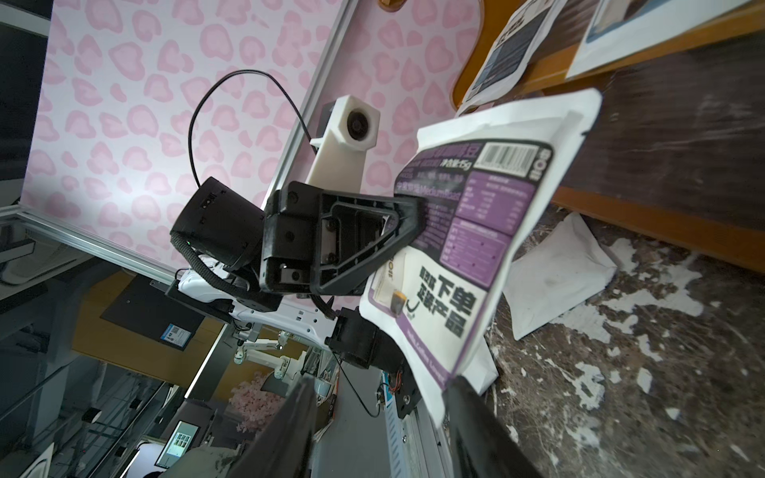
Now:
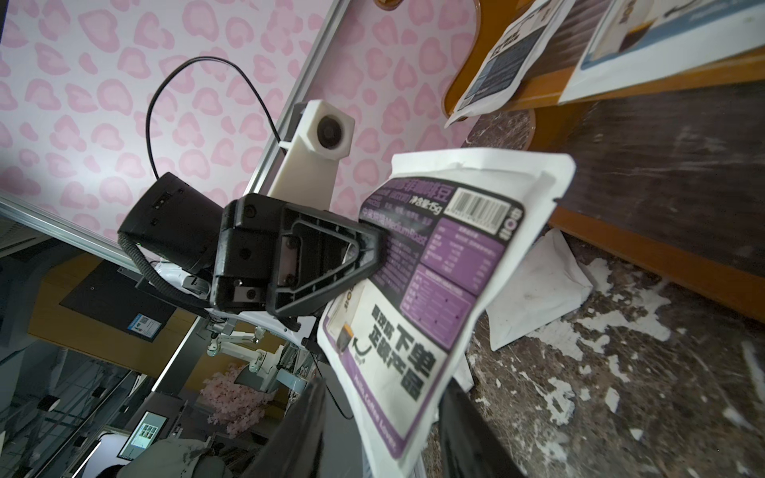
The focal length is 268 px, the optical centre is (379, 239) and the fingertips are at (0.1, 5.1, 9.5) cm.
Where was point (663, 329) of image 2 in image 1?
[695, 304]
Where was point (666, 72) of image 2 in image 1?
[673, 33]
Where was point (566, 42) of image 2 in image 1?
[572, 20]
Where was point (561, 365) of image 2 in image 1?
[588, 349]
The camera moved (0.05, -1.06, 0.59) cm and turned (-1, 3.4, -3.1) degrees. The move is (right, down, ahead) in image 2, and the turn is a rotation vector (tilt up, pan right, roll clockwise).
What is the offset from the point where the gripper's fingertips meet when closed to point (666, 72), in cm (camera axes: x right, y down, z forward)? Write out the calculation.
Same point in image 1: (673, 33)
Lens distortion: small, but non-square pixels can throw off triangulation
Depth ≈ 10.8 cm
Right of the camera ≈ 11.6 cm
Down from the camera ≈ -6.3 cm
From the fingertips = (right, down, depth) - fingertips = (11.6, -6.3, 10.8) - (0.1, 5.1, 9.5) = (11.5, -11.4, 1.3) cm
Between the fingers? no
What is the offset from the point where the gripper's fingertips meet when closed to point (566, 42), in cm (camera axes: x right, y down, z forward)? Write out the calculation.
Same point in image 1: (572, 20)
Lens distortion: small, but non-square pixels can throw off triangulation
Depth ≈ 18.8 cm
Right of the camera ≈ 13.2 cm
Down from the camera ≈ -13.0 cm
From the fingertips = (right, down, depth) - fingertips = (13.2, -13.0, 18.8) - (0.1, 5.1, 9.5) = (13.1, -18.1, 9.3) cm
Between the fingers? no
